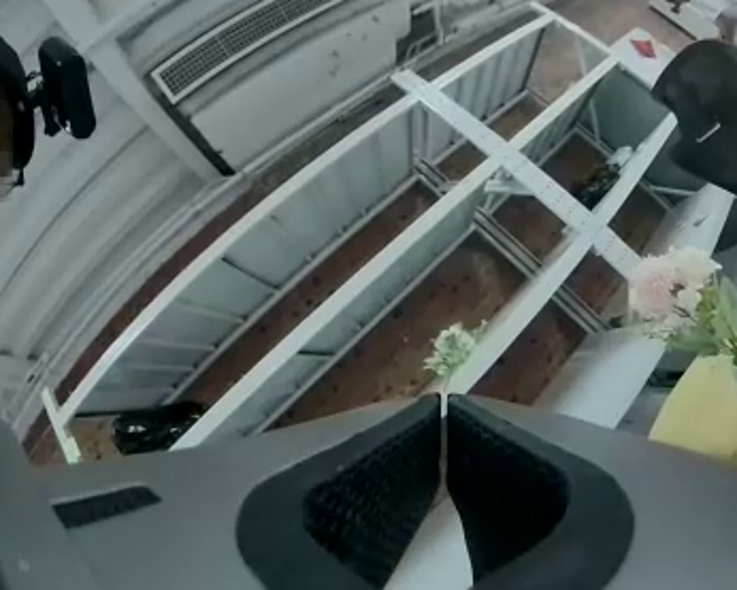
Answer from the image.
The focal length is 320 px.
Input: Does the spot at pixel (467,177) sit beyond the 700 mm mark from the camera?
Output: yes
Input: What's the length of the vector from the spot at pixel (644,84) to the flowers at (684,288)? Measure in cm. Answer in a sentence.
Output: From the spot at pixel (644,84) to the flowers at (684,288) it is 164.2 cm.
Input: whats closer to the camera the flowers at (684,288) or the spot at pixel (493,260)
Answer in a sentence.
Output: Comparing the flowers at (684,288) with the spot at pixel (493,260), the nearer to the camera is the flowers at (684,288).
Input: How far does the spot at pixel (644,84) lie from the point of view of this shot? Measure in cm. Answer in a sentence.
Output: The camera sees the spot at pixel (644,84) at a depth of 101.5 cm.
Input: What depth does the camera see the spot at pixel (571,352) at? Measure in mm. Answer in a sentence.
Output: The spot at pixel (571,352) has a depth from the camera of 1411 mm.
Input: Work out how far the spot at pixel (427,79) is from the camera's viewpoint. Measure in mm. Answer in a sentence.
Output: In camera coordinates, the spot at pixel (427,79) has a depth of 1886 mm.
